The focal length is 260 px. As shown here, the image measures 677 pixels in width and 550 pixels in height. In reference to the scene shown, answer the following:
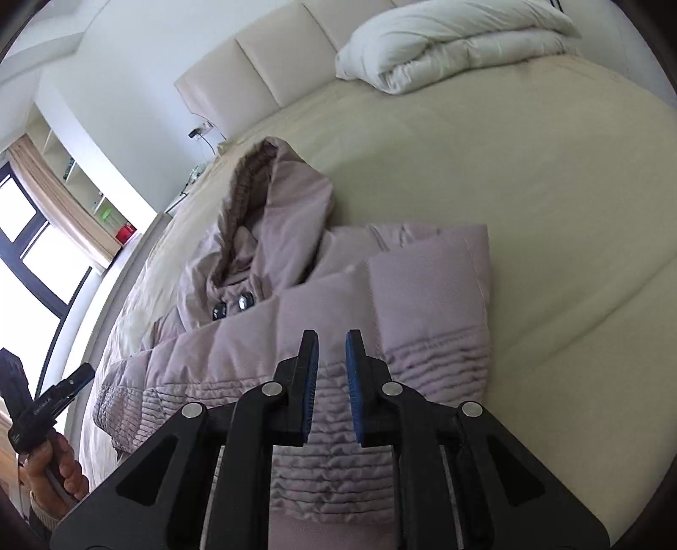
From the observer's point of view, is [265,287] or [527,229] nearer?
[527,229]

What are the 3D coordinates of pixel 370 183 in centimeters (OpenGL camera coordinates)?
(5.6, 12.5, -34.3)

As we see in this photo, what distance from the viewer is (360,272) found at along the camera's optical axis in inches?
6.90

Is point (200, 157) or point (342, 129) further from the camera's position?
point (200, 157)

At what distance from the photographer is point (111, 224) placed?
171.0cm

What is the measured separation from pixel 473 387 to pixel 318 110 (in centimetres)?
101.3

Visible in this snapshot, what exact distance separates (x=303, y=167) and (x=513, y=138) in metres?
0.306

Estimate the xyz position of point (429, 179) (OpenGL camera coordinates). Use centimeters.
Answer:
(12.1, 11.6, -28.9)

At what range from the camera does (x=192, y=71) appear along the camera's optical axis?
1.092 meters

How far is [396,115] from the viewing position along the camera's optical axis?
477mm

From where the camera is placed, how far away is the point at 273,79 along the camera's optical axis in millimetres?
1151

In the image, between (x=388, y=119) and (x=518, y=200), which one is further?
(x=388, y=119)

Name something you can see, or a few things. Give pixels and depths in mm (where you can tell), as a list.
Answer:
- window (30, 253)
- ribbed sleeve cuff (431, 360): 129 mm

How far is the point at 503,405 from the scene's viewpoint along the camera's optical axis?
0.120 m

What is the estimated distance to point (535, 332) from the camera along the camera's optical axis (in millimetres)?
133

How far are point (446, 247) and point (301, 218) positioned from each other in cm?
15.8

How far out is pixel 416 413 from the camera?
6.5 centimetres

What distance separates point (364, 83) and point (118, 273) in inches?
65.19
